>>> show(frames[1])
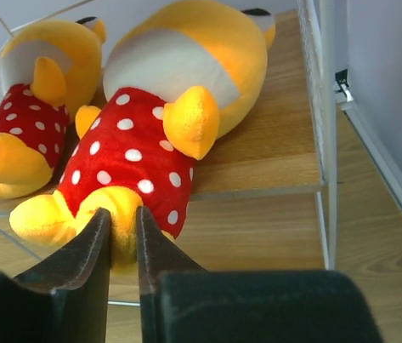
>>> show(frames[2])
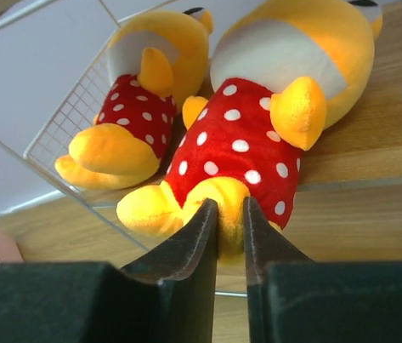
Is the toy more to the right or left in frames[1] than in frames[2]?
left

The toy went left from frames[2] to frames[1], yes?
yes

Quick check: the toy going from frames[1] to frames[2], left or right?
right

